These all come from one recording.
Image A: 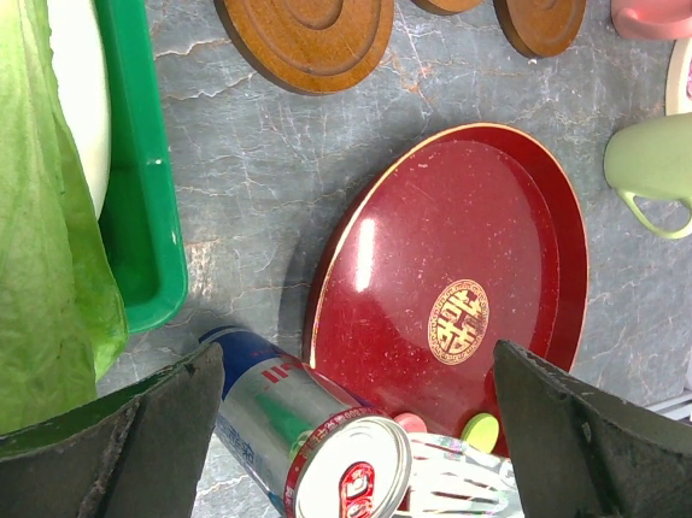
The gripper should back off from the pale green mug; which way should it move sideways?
left
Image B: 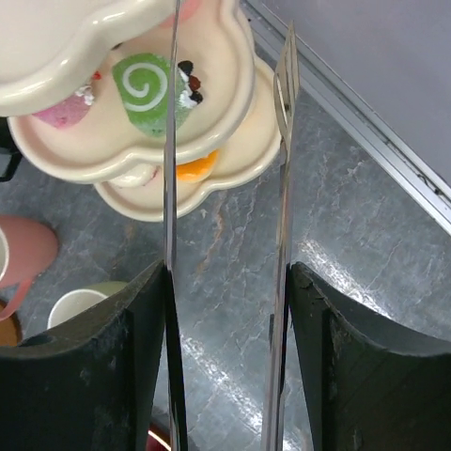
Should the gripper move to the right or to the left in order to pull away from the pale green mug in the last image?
right
